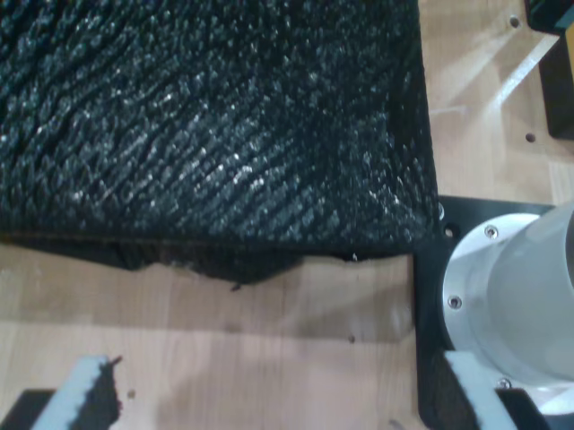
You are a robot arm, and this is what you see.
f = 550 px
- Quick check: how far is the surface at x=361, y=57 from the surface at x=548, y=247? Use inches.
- 5.3 inches
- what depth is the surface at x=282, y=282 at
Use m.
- 0.339 meters
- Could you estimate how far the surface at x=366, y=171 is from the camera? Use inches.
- 10.2 inches
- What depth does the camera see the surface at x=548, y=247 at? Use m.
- 0.272 meters
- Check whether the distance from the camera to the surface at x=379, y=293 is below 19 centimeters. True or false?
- false
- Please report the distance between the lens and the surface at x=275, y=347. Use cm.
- 32.6 centimeters
